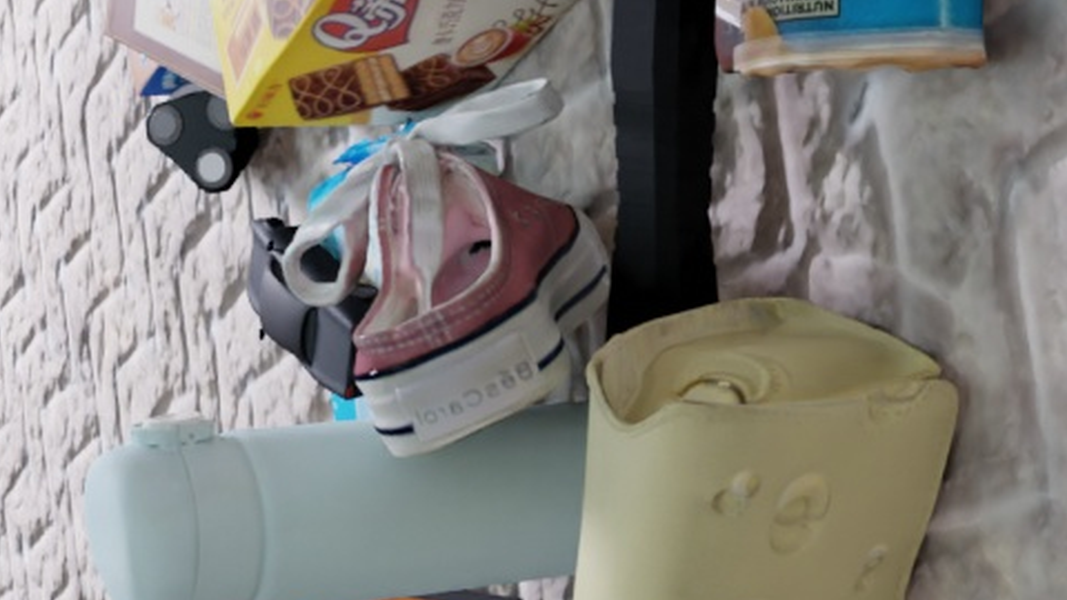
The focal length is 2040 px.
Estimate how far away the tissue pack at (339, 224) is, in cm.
85.3
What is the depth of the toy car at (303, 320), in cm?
83.6
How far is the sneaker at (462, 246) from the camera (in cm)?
69.3
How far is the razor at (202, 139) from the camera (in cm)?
109.3
